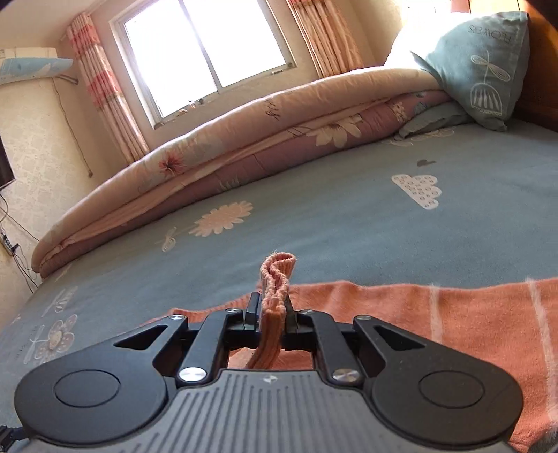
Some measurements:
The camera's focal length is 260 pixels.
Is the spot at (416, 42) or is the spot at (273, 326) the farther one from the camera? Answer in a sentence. Given the spot at (416, 42) and the spot at (273, 326), the farther one from the lens is the spot at (416, 42).
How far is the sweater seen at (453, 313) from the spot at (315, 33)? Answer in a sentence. From the sweater seen at (453, 313) to the spot at (315, 33) it is 216.3 cm.
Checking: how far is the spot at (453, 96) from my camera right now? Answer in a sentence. The depth of the spot at (453, 96) is 51.6 cm.
